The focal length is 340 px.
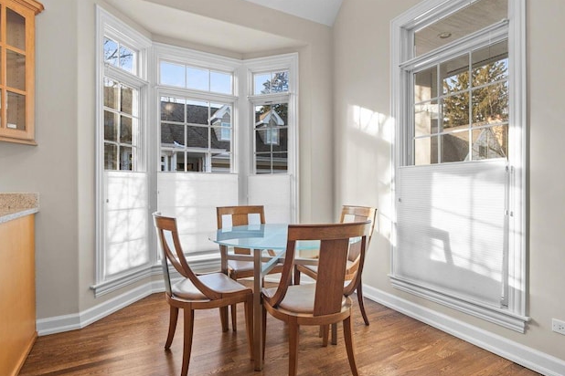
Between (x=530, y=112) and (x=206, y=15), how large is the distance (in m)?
2.85

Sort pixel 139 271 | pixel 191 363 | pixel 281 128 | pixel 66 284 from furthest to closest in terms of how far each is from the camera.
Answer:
pixel 281 128 → pixel 139 271 → pixel 66 284 → pixel 191 363

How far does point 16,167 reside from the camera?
2.54 metres

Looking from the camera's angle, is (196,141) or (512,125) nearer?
(512,125)

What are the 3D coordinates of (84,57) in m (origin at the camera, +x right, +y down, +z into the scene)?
(-1.64, -1.08, 2.81)

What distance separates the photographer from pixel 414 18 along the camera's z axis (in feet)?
9.51

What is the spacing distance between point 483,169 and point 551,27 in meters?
0.91

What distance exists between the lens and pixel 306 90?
3.87 m

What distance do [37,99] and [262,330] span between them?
242cm

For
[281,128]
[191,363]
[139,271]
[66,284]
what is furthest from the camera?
[281,128]

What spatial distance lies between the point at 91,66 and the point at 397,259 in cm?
318

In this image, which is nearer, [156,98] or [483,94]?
[483,94]

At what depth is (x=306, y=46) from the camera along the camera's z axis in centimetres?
387

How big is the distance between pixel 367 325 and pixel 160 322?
67.5 inches

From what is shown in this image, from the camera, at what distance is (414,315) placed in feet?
9.50

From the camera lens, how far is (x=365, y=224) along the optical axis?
1850 mm

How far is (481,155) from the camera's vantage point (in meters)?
2.47

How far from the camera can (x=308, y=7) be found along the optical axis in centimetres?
373

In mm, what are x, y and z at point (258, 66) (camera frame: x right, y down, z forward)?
(-289, -1456, 4046)

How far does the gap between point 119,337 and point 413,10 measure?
356cm

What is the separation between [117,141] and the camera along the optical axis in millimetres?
3282

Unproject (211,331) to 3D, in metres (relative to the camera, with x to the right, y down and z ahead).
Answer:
(-0.55, 1.12, 2.64)
